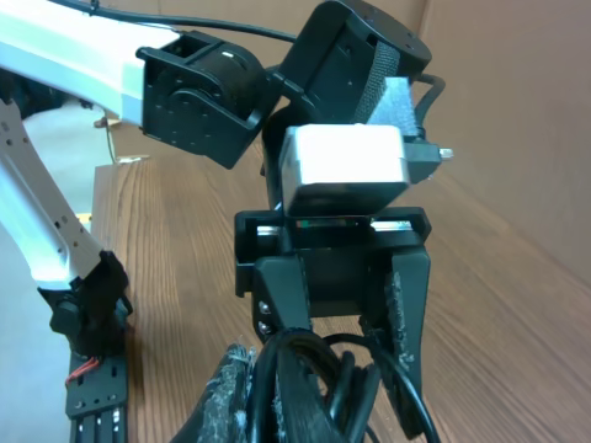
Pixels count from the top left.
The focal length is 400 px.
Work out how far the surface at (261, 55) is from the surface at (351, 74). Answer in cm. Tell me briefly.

From the surface at (261, 55) to the surface at (351, 74) it is 80.4 cm.

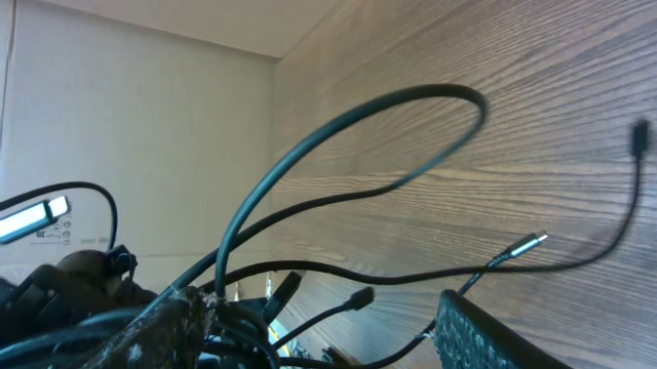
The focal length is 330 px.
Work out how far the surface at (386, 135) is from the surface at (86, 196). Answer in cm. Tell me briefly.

From the surface at (386, 135) to the surface at (86, 196) it is 78.9 cm.

